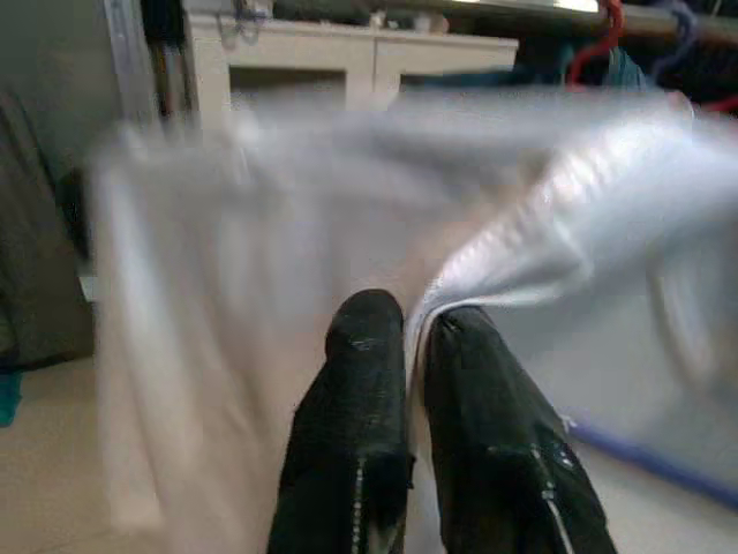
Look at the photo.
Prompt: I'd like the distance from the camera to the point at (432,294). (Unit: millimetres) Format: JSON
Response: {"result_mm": 87}

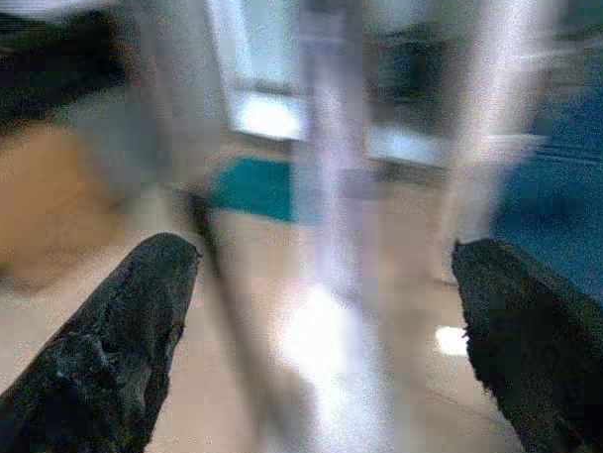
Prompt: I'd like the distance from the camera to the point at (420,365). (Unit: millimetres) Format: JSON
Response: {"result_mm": 935}

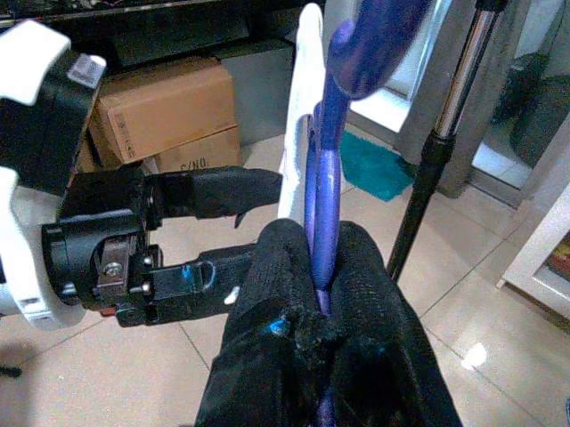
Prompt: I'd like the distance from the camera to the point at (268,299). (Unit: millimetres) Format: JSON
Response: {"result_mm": 64}

